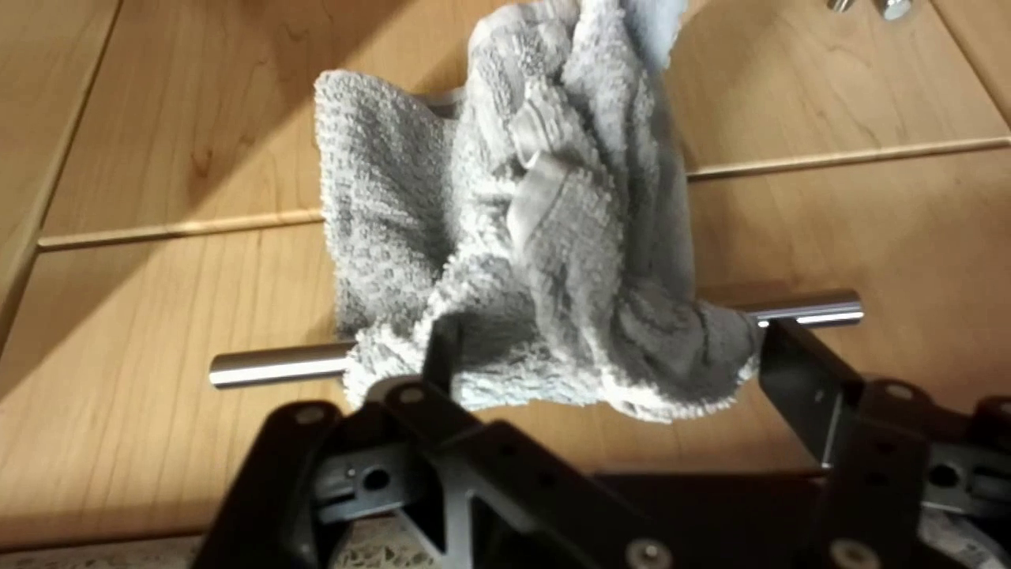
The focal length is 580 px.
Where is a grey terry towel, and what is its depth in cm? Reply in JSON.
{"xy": [563, 218], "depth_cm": 15.8}
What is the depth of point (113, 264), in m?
0.247
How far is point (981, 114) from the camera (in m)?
0.246
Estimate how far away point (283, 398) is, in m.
0.214
